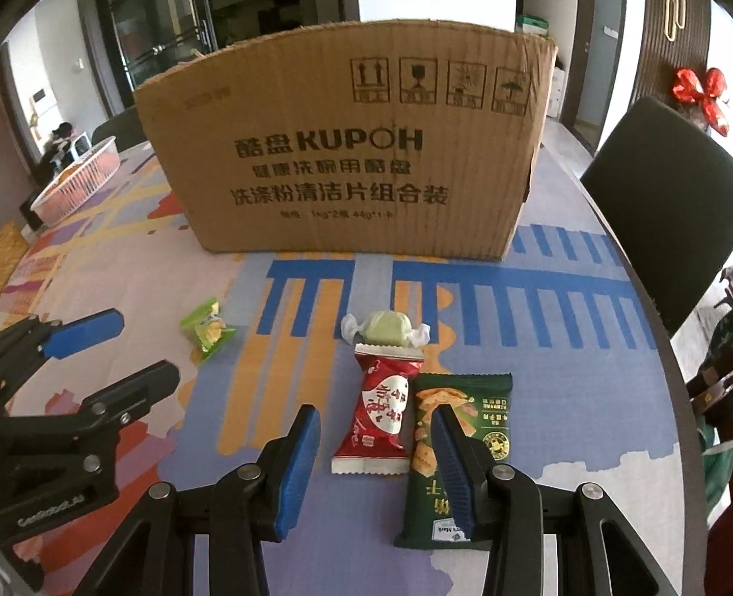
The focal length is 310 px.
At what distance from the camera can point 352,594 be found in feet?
0.30

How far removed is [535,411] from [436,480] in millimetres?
67

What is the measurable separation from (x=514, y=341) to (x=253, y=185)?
18.2cm

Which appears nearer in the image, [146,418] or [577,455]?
[577,455]

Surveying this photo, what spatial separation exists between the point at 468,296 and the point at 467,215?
50 mm

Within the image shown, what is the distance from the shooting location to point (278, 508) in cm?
6.2

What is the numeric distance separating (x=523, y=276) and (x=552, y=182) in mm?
162

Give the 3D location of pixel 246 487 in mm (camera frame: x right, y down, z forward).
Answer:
(-31, 47, 65)

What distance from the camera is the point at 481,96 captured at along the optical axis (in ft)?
0.38

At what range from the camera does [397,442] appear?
12.5 cm

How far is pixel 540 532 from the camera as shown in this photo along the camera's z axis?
0.04 metres

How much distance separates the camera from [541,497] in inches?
2.23

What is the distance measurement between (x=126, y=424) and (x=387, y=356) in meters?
0.12

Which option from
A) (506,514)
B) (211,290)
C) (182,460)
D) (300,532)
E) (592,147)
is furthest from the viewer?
(592,147)

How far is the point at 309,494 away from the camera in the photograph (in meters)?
0.12

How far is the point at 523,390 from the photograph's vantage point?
0.483 ft

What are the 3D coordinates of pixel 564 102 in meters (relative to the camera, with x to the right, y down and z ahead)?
(2.003, -2.102, 2.305)

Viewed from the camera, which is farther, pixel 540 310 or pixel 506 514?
pixel 540 310

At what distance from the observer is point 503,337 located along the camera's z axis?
169 mm

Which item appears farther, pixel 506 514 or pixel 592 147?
pixel 592 147

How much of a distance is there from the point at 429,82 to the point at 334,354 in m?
0.15

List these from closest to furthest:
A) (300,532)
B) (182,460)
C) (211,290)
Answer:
(300,532), (182,460), (211,290)

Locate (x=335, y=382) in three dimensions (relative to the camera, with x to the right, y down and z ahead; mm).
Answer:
(-17, 44, 161)
